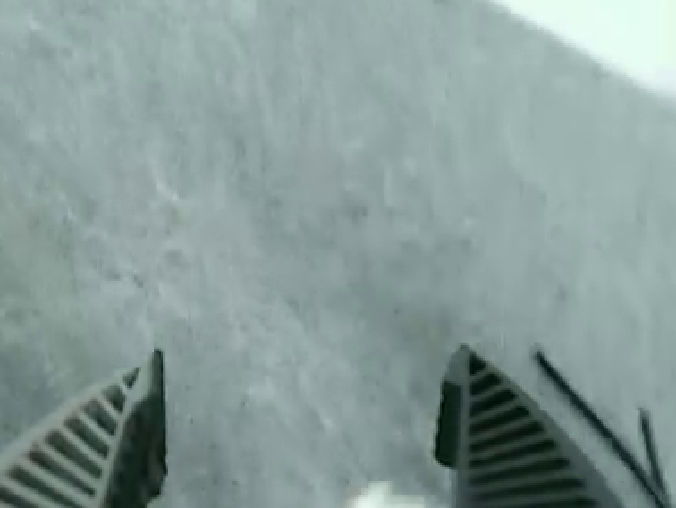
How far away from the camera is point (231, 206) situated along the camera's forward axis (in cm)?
21.8

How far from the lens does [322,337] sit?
228 millimetres

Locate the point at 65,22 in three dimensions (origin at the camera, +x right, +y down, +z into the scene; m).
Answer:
(-0.073, -0.062, 0.209)

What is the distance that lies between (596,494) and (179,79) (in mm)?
165

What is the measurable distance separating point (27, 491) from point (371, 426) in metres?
0.151

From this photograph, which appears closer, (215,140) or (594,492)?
(594,492)

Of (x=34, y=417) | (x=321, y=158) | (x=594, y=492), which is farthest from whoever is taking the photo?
(x=321, y=158)

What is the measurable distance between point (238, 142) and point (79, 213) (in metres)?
0.058

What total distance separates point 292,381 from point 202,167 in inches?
2.45

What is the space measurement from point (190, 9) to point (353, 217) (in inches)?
3.14

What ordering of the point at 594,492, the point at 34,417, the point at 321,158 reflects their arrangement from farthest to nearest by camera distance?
1. the point at 321,158
2. the point at 34,417
3. the point at 594,492

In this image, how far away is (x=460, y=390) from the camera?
4.70 inches

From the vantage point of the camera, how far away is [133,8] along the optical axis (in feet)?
0.740

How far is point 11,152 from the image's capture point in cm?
18.0

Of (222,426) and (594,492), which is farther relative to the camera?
(222,426)

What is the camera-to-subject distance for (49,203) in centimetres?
18.2

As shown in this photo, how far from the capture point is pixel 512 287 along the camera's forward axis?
298 millimetres

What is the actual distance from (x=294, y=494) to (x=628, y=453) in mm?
161

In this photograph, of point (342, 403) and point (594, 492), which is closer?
point (594, 492)

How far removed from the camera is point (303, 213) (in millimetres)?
236

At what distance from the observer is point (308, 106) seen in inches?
9.94

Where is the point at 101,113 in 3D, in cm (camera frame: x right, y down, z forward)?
(-6.0, -3.6, 20.1)

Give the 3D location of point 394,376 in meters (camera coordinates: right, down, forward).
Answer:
(0.016, 0.036, 0.245)
